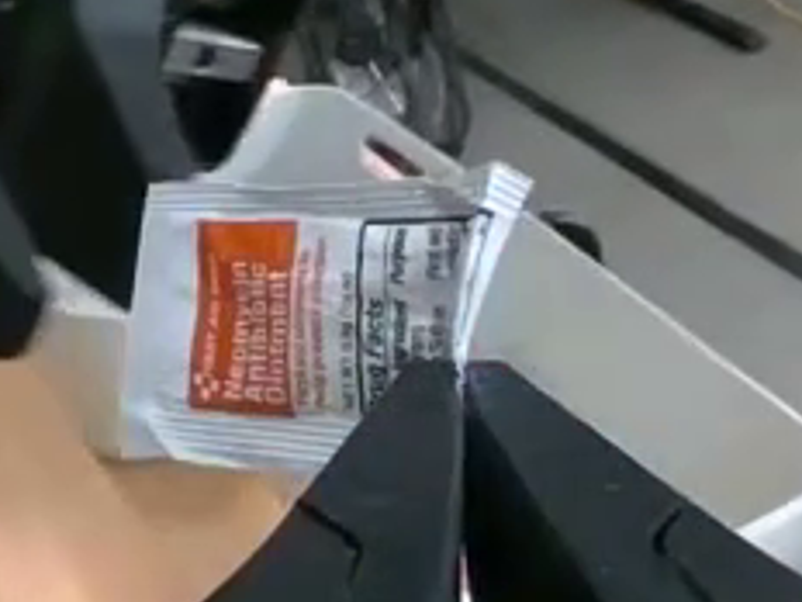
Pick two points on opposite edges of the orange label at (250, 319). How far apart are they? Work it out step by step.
Real span ≈ 1.3 cm
Endpoints: (199, 318), (292, 320)
Apparent span = sqrt((292 - 199)^2 + (320 - 318)^2) = 93 px
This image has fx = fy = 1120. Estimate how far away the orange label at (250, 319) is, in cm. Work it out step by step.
Distance from the camera = focal length * real span / apparent span = 1120 * 1.3 / 93 = 15.7 cm
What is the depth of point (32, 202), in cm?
17.9
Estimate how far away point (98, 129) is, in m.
0.168
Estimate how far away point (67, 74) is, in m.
0.175
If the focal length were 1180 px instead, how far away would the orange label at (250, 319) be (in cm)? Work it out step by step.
Distance from the camera = focal length * real span / apparent span = 1180 * 1.3 / 93 = 16.5 cm
